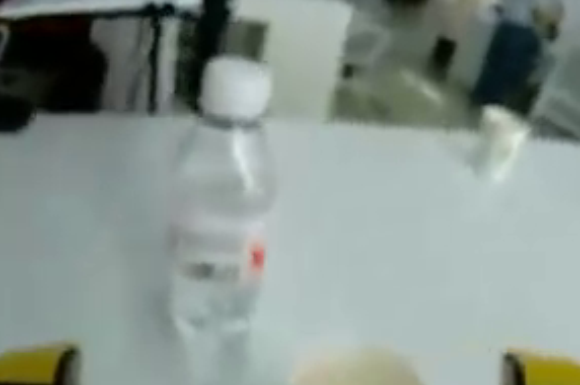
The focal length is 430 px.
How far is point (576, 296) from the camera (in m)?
0.356
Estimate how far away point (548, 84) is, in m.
2.335
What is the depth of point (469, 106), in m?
3.514
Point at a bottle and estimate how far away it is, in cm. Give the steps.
Location: (226, 183)
Endpoints: (175, 195), (272, 200)
Apparent size = √((272 − 175)² + (200 − 195)²) = 97 px
Physical size ≈ 4.9 cm
Distance from the camera = focal length × physical size / apparent size = 430 × 4.9 / 97 = 21.7 cm
